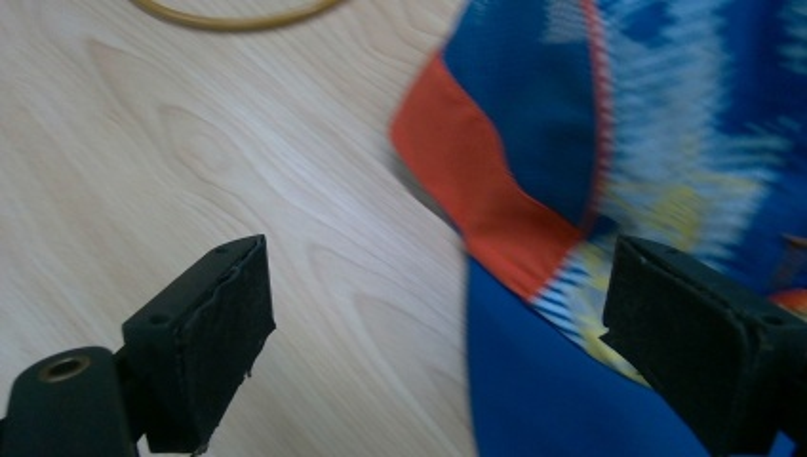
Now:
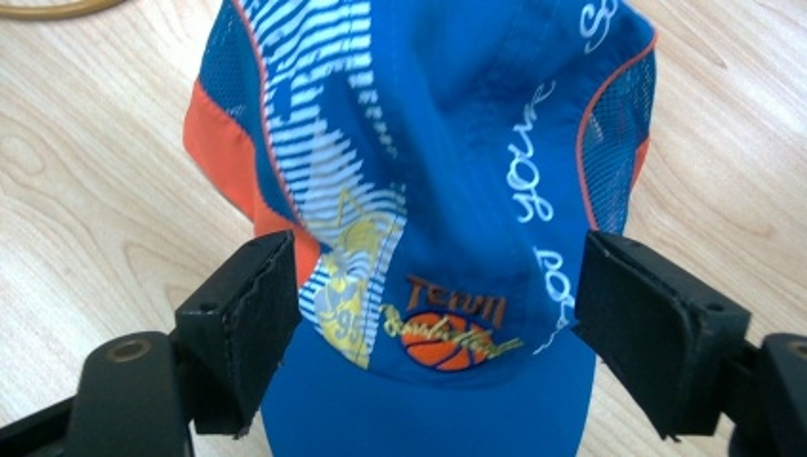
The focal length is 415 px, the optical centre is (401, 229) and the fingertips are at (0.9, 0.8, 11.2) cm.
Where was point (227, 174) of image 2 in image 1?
[440, 166]
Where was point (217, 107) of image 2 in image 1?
[454, 84]
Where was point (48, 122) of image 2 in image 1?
[234, 121]
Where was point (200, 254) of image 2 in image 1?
[393, 259]
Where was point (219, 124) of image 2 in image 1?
[449, 105]
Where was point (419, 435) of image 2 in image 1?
out of view
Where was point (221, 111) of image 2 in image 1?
[457, 88]
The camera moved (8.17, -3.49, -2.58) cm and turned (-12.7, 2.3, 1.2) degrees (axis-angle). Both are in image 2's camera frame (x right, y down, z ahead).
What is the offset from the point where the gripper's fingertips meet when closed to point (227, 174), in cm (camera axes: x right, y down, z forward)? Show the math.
Match in image 1: (440, 166)
Lens distortion: small
With the camera's turn undone = (440, 166) rotated by (12.7, -2.3, -1.2) degrees = (423, 67)
Shift in x = 423 - 227 = 196 px
Pixels from centre = 423 - 401 = 22 px
Depth = (focal length * move right - pixels from centre * move ahead) / shift = (415 * 8.17 - 22 * (-2.58)) / 196 = (3390.55 - (-56.76)) / 196 = 3447.31 / 196 = 17.6 cm
Right of the camera = (x - centre x) * depth / focal length = (227 - 401) * 17.6 / 415 = -7.4 cm
Down from the camera = (y - centre y) * depth / focal length = (174 - 229) * 17.6 / 415 = -2.3 cm
Offset = (right, down, depth) - fingertips = (-7.4, -2.3, 17.6) - (0.9, 0.8, 11.2) = (-8.3, -3.1, 6.4) cm
Between the fingers? no
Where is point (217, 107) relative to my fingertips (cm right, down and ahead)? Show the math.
Match in image 1: (454, 84)
Lens distortion: small
With the camera's turn undone = (454, 84) rotated by (12.7, -2.3, -1.2) degrees = (438, -30)
Shift in x = 438 - 217 = 221 px
Pixels from centre = 438 - 401 = 37 px
Depth = (focal length * move right - pixels from centre * move ahead) / shift = (415 * 8.17 - 37 * (-2.58)) / 221 = (3390.55 - (-95.46)) / 221 = 3486.01 / 221 = 15.8 cm
Right of the camera = (x - centre x) * depth / focal length = (217 - 401) * 15.8 / 415 = -7.0 cm
Down from the camera = (y - centre y) * depth / focal length = (107 - 229) * 15.8 / 415 = -4.6 cm
Offset = (right, down, depth) - fingertips = (-7.0, -4.6, 15.8) - (0.9, 0.8, 11.2) = (-7.9, -5.4, 4.6) cm
Between the fingers? no
